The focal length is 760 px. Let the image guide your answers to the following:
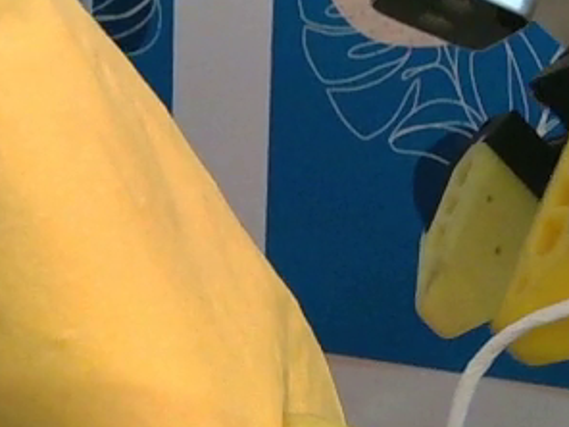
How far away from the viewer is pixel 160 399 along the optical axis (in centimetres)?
6.3

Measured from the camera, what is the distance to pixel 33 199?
0.063 m

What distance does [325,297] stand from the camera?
0.792 meters

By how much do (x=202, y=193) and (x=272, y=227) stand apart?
2.282ft

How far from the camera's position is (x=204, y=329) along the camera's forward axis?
7.2 centimetres

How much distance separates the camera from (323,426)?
0.089 meters

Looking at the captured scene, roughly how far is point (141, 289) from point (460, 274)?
0.198 meters

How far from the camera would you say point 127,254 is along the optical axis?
67 mm

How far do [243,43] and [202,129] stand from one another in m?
0.102

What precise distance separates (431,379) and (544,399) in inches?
4.22

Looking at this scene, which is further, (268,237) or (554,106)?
(268,237)

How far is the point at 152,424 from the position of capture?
0.062 m

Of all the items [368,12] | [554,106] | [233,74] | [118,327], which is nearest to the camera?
[118,327]

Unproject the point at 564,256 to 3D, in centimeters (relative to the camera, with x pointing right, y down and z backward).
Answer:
(6.4, 1.0, -17.7)

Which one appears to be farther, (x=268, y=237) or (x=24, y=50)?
(x=268, y=237)

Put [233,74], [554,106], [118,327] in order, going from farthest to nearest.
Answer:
[233,74], [554,106], [118,327]

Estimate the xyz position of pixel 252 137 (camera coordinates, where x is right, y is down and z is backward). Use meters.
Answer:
(-0.034, -0.080, -0.793)

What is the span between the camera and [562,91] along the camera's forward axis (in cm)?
23.8

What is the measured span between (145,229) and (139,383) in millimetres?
15

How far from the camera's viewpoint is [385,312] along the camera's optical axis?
77.4 centimetres

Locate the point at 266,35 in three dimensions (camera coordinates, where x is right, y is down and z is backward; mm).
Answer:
(-19, -183, -772)

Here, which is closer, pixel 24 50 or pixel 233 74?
pixel 24 50
